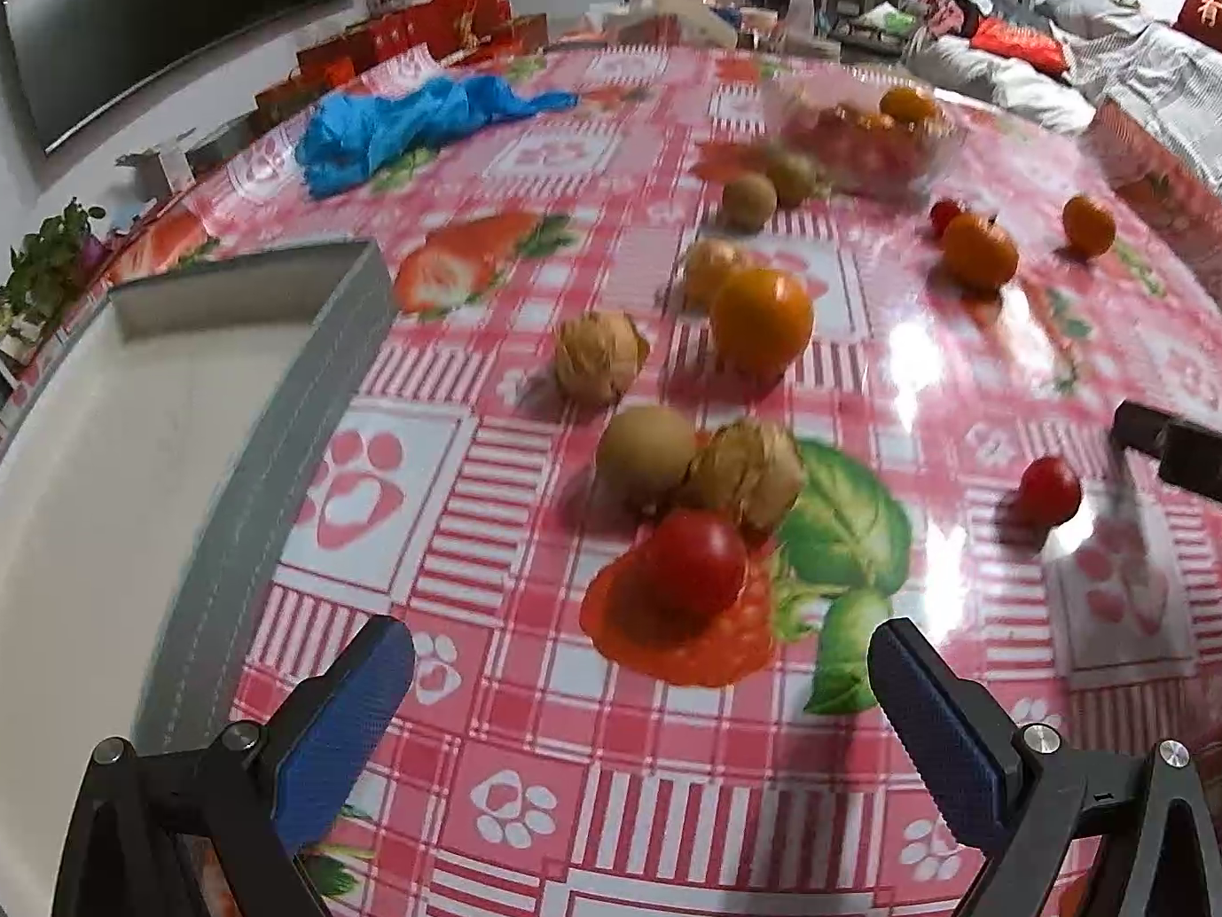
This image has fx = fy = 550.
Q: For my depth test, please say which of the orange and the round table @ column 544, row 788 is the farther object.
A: The orange.
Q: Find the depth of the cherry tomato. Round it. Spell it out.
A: Five inches.
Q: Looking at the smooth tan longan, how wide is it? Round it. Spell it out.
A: One inch.
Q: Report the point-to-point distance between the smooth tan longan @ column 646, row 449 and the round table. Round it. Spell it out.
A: Three inches.
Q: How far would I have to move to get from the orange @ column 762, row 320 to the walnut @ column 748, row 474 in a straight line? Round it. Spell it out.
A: Two inches.
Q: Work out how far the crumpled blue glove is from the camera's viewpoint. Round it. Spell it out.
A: Twelve inches.
